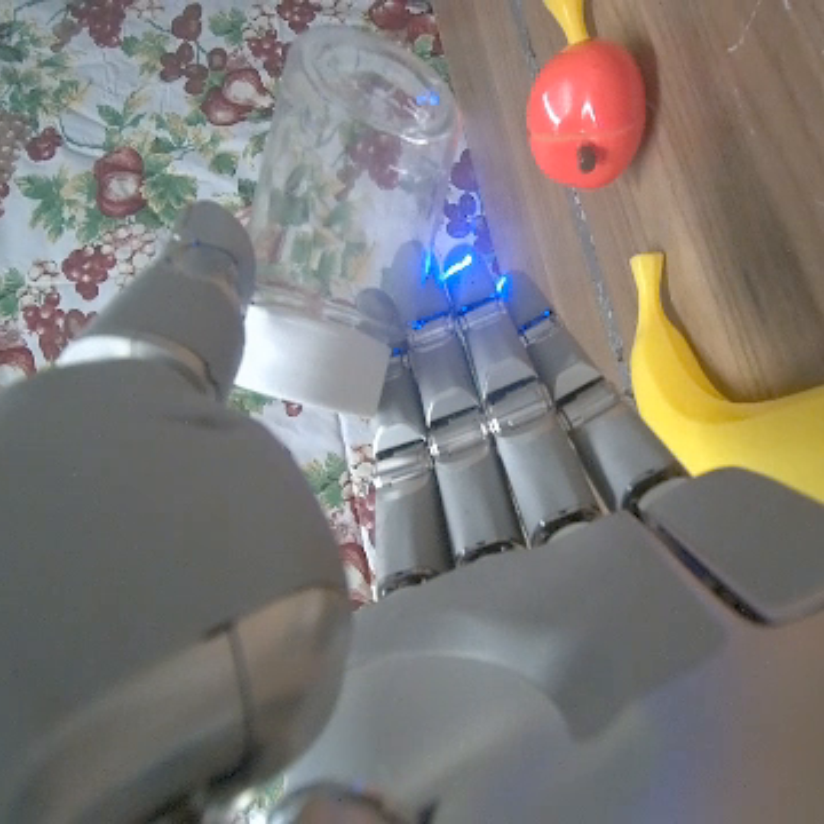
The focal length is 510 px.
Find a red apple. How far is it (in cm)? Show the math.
Position in the image: (587, 120)
Opposite edges: (527, 114), (646, 114)
Size in pixels = 646 - 527 = 119 px
Actual size ≈ 5.5 cm
Distance = focal length * actual size / size in pixels = 510 * 5.5 / 119 = 23.6 cm
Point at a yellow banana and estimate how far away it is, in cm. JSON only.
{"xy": [795, 417], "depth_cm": 15.4}
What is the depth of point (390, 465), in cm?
11.7
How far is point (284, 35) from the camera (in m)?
0.680
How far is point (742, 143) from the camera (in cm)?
19.0
